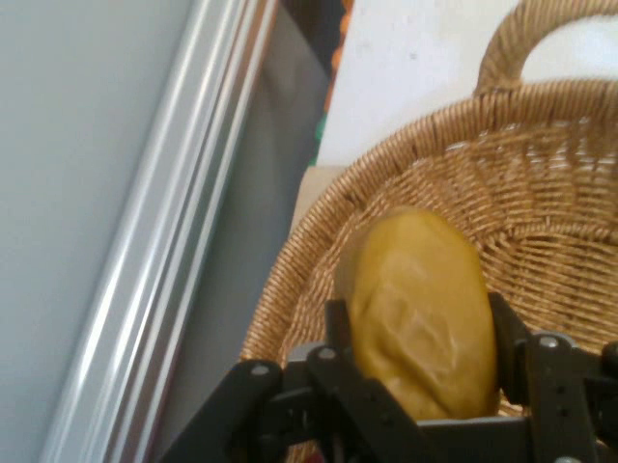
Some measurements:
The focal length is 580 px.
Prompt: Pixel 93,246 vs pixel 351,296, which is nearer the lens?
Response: Pixel 351,296.

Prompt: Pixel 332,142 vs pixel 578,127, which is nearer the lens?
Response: Pixel 578,127.

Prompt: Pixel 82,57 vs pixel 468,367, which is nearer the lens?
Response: Pixel 468,367.

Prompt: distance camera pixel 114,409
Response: 47.9 cm.

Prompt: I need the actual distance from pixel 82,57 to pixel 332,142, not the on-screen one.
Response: 24.2 cm.

